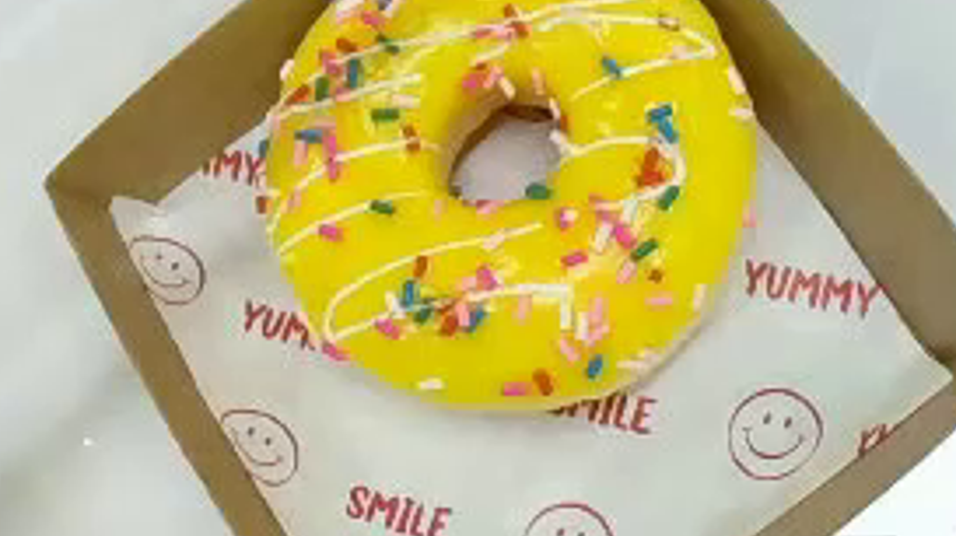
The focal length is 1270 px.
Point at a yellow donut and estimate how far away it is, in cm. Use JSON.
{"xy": [534, 303], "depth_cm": 21.3}
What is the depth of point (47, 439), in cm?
26.4
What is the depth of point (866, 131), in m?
0.21
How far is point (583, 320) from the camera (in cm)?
21.3
